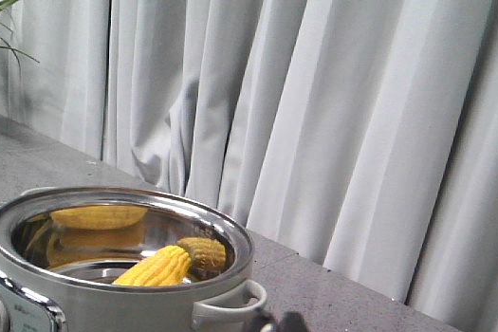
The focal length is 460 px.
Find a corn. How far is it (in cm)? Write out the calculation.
Pixel: (91, 217)
Endpoints: (50, 217), (142, 217)
Span in the image = 142 - 50 = 92 px
Real span: about 9.9 cm
Distance from the camera = focal length * real span / span in the image = 460 * 9.9 / 92 = 49.5 cm
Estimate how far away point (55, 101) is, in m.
1.176
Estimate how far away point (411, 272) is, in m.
0.731
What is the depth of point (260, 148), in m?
0.855
